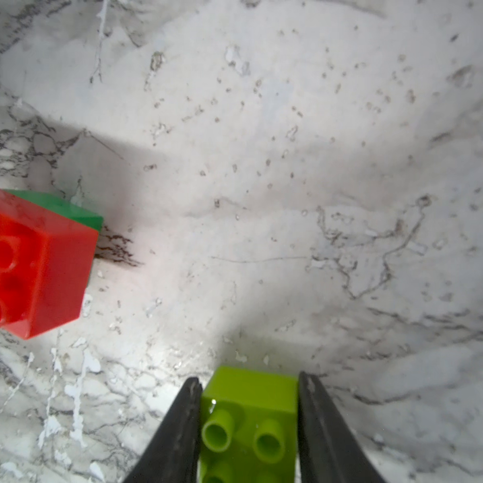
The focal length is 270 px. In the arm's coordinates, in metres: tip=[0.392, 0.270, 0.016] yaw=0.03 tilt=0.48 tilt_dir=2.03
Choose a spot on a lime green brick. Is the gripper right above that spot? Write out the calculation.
Lime green brick: at (248, 408)
Spot straight below the gripper: (246, 394)
Gap right in the image ≈ 0.004 m
Gap up in the image ≈ 0.005 m, after correcting for the viewing angle (in raw pixels, the point is below the landing spot)
Image right, in the arm's axes = (cos(yaw), sin(yaw)) = (cos(0.03), sin(0.03)) = (1.000, 0.030)
Image up, in the arm's axes = (-sin(yaw), cos(yaw)) = (-0.030, 1.000)
Move = gap right × image right + gap up × image up = 0.004 × (1.000, 0.030) + 0.005 × (-0.030, 1.000) = (0.004, 0.005) m
New position = tip + move = (0.392, 0.270) + (0.004, 0.005) = (0.396, 0.275) m
Distance to move = √(0.004² + 0.005²) = 0.006 m
Lined up (within 0.02 m)? 0.006 < 0.02, so yes
